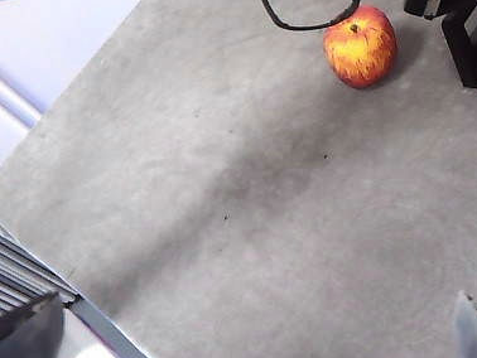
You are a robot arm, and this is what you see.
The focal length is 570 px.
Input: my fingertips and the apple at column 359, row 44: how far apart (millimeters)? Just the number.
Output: 446
